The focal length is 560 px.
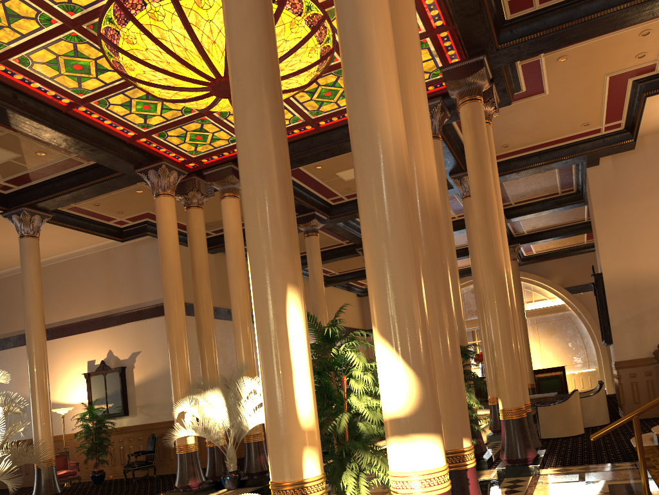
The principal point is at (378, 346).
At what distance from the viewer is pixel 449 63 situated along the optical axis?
8496 millimetres

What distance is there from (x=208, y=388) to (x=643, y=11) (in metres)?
8.94

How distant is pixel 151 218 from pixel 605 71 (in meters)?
10.2

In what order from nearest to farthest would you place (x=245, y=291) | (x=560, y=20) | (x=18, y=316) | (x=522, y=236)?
(x=560, y=20) < (x=245, y=291) < (x=18, y=316) < (x=522, y=236)

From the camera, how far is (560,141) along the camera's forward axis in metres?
12.1

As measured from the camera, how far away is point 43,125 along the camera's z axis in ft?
26.9

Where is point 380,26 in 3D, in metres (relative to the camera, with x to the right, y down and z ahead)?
(0.01, -1.98, 3.45)

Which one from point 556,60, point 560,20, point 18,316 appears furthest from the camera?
point 18,316

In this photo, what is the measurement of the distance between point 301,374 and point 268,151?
1482mm

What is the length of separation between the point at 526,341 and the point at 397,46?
16481 mm

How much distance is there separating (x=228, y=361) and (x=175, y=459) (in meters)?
3.24

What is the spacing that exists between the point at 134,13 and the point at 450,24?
3.95 m

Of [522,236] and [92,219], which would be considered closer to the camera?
[92,219]

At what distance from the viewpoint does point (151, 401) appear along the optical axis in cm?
1440

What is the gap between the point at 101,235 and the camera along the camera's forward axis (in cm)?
1337

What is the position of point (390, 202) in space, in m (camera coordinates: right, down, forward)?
(0.09, -0.86, 3.34)

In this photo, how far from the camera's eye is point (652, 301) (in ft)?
41.1

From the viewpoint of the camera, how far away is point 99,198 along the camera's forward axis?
11774 millimetres

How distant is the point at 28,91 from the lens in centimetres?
777

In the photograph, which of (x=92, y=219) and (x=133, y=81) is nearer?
(x=133, y=81)

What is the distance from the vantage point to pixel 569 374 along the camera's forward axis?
77.2 feet

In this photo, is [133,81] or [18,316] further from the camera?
[18,316]

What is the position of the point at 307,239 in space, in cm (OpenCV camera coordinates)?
(-166, -264, 1369)
